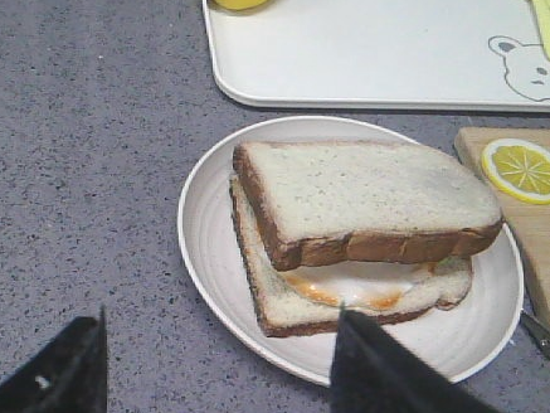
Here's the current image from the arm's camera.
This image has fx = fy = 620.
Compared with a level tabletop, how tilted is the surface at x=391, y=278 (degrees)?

15

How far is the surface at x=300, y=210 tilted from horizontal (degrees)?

17

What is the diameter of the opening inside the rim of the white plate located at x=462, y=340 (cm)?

19.0

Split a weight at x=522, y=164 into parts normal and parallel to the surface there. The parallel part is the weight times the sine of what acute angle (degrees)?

3

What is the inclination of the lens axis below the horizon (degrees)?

47

